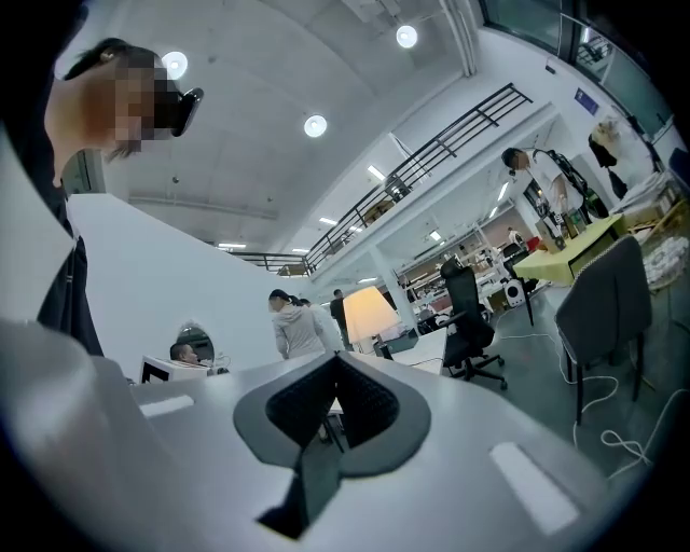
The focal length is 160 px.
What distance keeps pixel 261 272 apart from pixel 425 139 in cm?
454.9

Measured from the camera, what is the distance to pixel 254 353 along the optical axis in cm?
185.0

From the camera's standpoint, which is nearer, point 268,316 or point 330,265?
point 268,316

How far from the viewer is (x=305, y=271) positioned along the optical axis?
214.88 inches

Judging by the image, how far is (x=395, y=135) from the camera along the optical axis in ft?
11.312

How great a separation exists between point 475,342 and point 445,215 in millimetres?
3943

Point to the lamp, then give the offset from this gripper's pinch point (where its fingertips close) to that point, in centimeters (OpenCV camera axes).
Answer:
[369,314], offset (10.3, 9.3, 43.1)

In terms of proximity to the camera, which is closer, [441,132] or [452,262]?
[452,262]

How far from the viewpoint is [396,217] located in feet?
10.755

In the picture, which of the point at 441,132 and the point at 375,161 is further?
the point at 375,161

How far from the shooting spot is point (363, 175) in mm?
5452

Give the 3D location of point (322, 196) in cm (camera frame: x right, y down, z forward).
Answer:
(-56.7, -236.9, 490.2)

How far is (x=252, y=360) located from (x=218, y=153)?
5.132 meters

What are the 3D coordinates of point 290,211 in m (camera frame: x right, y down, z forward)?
(-1.898, -2.249, 5.829)

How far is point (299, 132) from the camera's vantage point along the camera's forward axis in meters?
3.659

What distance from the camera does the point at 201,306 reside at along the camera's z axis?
1623mm

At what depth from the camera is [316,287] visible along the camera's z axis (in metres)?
5.015

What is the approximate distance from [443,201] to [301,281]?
441.1 centimetres
